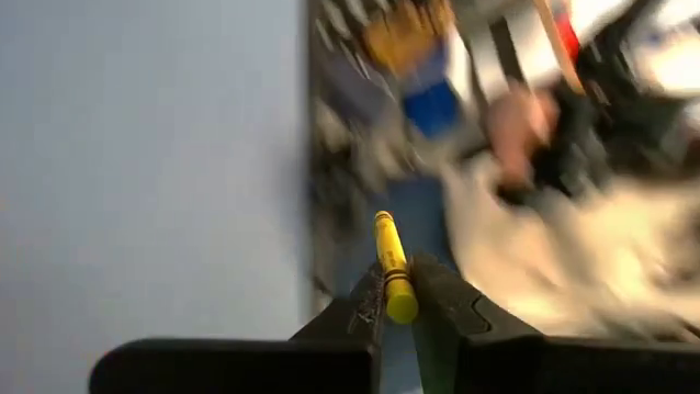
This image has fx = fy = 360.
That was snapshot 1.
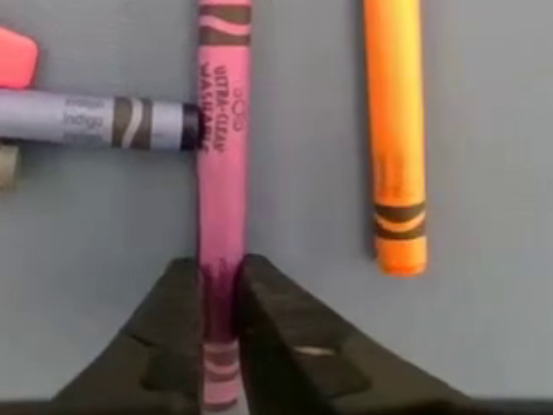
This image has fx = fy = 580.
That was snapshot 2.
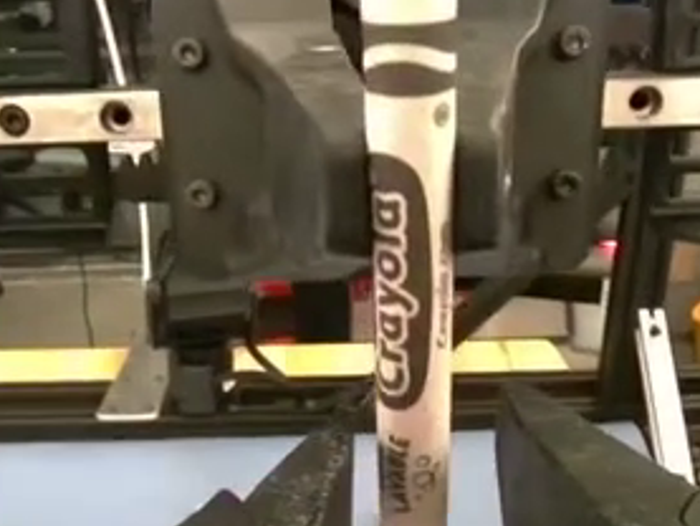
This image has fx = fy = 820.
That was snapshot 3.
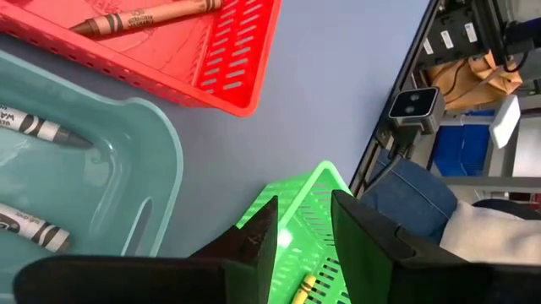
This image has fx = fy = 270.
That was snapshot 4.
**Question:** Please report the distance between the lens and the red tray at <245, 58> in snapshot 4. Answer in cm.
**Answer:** 15 cm

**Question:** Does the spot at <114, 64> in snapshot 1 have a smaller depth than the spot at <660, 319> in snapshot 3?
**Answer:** yes

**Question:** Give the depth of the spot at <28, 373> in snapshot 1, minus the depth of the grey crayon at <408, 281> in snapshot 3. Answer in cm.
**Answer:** 5 cm

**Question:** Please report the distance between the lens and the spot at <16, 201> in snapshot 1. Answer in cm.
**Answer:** 14 cm

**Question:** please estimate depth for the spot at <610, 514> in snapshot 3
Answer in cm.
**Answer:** 7 cm

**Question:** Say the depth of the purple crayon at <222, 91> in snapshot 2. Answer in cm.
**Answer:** 10 cm

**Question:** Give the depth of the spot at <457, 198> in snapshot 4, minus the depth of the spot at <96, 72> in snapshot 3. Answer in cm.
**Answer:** 51 cm

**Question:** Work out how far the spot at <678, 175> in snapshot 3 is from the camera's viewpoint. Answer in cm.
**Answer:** 17 cm

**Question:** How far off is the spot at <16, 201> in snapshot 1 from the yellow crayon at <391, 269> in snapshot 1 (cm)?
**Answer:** 15 cm

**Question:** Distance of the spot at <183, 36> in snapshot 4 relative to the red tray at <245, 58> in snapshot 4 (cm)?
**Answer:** 5 cm

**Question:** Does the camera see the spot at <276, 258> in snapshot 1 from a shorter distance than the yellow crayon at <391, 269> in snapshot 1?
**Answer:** no

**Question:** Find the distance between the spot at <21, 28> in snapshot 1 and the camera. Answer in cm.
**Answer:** 16 cm

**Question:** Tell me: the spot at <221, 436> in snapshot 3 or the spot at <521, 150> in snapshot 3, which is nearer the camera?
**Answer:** the spot at <521, 150> in snapshot 3

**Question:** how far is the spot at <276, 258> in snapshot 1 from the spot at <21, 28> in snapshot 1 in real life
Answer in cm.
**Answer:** 17 cm

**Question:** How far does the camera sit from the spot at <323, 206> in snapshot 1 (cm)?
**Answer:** 28 cm

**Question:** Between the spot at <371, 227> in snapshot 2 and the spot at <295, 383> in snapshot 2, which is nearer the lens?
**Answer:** the spot at <295, 383> in snapshot 2

